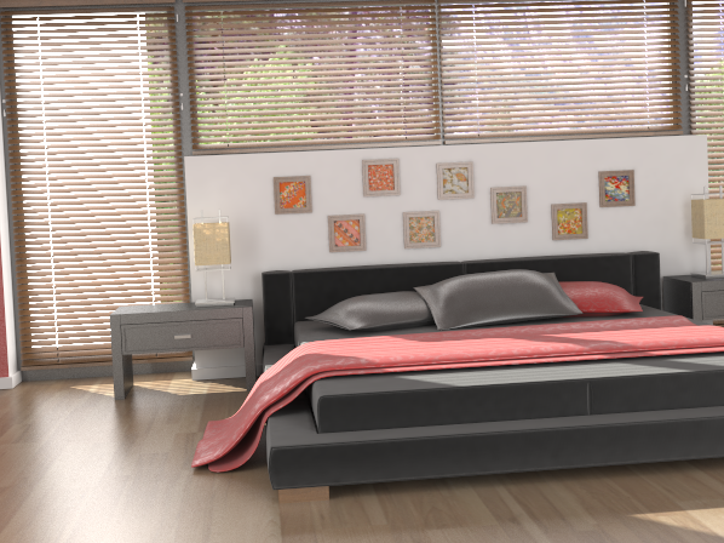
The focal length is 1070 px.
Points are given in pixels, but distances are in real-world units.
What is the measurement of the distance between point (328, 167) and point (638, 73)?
194cm

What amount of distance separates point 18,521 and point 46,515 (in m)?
0.09

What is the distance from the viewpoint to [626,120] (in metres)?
6.29

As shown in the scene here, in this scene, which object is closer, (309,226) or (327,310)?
(327,310)

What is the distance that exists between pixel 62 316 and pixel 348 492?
2.99 m

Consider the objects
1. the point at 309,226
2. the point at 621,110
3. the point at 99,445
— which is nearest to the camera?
the point at 99,445

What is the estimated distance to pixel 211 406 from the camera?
16.6 ft

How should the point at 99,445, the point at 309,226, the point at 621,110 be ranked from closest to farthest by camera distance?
the point at 99,445 → the point at 309,226 → the point at 621,110

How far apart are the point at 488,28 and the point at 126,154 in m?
2.19

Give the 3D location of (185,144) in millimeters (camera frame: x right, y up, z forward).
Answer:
(-990, 711, 6015)

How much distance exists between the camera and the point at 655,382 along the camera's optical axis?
12.0 feet

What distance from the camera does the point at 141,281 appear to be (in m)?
6.01

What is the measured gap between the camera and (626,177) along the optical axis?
596cm

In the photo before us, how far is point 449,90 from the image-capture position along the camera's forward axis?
6172mm

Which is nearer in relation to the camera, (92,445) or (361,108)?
(92,445)

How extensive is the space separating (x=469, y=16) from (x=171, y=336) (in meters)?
2.51

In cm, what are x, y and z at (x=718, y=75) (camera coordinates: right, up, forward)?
(210, 115, 627)

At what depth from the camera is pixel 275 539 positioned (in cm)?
308

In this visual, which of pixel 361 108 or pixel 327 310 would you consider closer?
pixel 327 310

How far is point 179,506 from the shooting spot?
346cm

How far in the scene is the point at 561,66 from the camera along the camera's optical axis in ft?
20.2

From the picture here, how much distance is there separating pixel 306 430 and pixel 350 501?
11.9 inches

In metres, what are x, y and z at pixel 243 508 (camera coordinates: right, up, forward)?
(-0.37, -0.74, 3.40)
